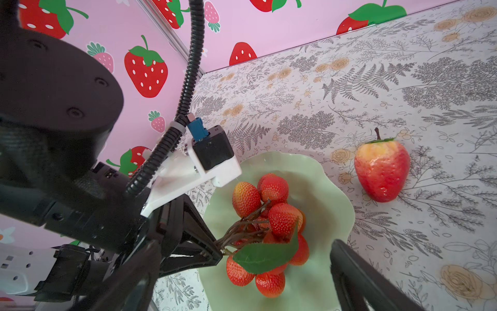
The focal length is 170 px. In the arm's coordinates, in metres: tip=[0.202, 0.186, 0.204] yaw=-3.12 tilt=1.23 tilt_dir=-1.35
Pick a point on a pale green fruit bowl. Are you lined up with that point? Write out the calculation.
Pale green fruit bowl: at (309, 294)
Going straight down, the gripper lands at: (311, 280)
Gap right in the image ≈ -0.004 m
Gap up in the image ≈ -0.011 m
Image right, in the arm's axes = (cos(yaw), sin(yaw)) = (cos(-3.12), sin(-3.12)) = (-1.000, -0.022)
Image up, in the arm's axes = (-sin(yaw), cos(yaw)) = (0.022, -1.000)
Move = gap right * image right + gap up * image up = -0.004 * (-1.000, -0.022) + (-0.011) * (0.022, -1.000) = (0.004, 0.011) m
New position = tip + move = (0.202, 0.186) + (0.004, 0.011) = (0.206, 0.197) m
Distance to move = sqrt(0.004^2 + 0.011^2) = 0.012 m
Lined up (within 0.02 m)? 0.012 < 0.02, so yes
